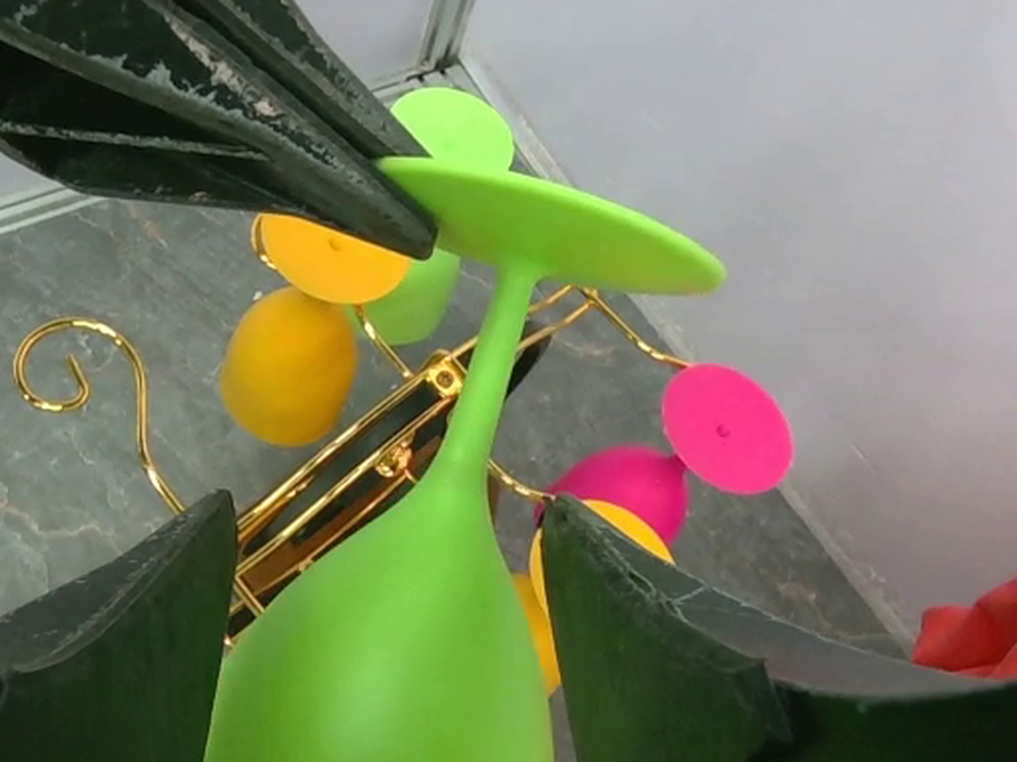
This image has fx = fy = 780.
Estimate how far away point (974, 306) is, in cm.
50.8
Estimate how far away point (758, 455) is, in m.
0.405
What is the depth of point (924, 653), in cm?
47.4
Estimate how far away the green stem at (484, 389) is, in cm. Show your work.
Actual span: about 4.3 cm
Endpoints: (456, 474), (526, 268)
Apparent span = sqrt((526 - 456)^2 + (474 - 268)^2) = 218 px
Depth = focal length * actual span / apparent span = 780 * 4.3 / 218 = 15.4 cm
